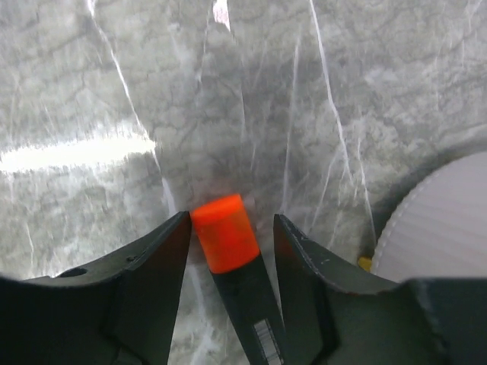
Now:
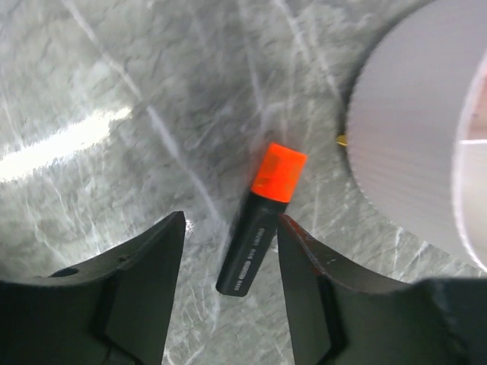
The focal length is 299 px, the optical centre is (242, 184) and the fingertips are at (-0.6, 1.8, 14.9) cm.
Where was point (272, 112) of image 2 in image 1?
[296, 216]
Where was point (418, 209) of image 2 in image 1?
out of view
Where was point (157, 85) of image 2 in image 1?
[180, 159]
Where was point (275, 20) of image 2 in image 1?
[323, 123]
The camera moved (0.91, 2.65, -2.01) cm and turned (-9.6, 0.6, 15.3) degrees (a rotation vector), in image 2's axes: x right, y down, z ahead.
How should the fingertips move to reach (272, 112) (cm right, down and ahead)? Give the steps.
In image 1: (296, 216)
Lens distortion: small
Without the rotation = (296, 216) rotated by (9.6, -0.6, -15.3) degrees = (293, 151)
Disparity in y = 151 - 112 = 39 px
Pixels from centre = 151 - 184 = -33 px
Depth = (focal length × move down - pixels from centre × move ahead) / disparity = (299 × 2.65 - (-33) × (-2.01)) / 39 = (792.35 - 66.33) / 39 = 726.02 / 39 = 18.6 cm
Right of the camera = (x - centre x) × depth / focal length = (272 - 242) × 18.6 / 299 = 1.9 cm
Down from the camera = (y - centre y) × depth / focal length = (112 - 184) × 18.6 / 299 = -4.5 cm
From the fingertips = (right, down, depth) - fingertips = (1.9, -4.5, 18.6) - (-0.6, 1.8, 14.9) = (2.5, -6.3, 3.7) cm
If I closed now, would that point be between the fingertips? no
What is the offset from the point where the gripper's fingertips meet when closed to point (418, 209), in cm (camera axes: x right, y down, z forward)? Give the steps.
In image 1: out of view, so can't triangulate
Depth by eye ≈ 14.1 cm
Right of the camera = (x - centre x) × depth / focal length = (418 - 242) × 14.1 / 299 = 8.3 cm
Down from the camera = (y - centre y) × depth / focal length = (209 - 184) × 14.1 / 299 = 1.2 cm
From the fingertips = (right, down, depth) - fingertips = (8.3, 1.2, 14.1) - (-0.6, 1.8, 14.9) = (8.9, -0.6, -0.8) cm
If I closed now, would that point be between the fingertips? no
